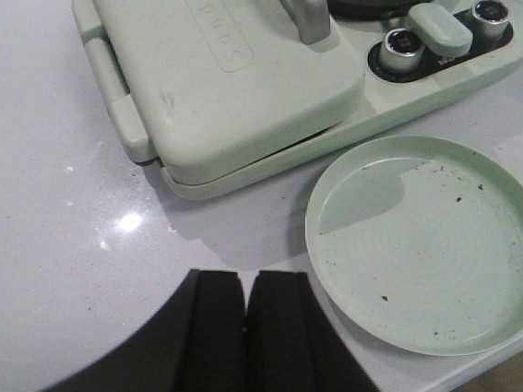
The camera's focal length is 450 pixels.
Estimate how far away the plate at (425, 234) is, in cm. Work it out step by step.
Real span: about 18.1 cm
Edges: (424, 136), (424, 352)
Span in pixels = 352 - 136 = 216 px
Depth = focal length * real span / span in pixels = 450 * 18.1 / 216 = 37.7 cm
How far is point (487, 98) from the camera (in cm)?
43.8
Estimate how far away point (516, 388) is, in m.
1.062
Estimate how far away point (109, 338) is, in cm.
35.0
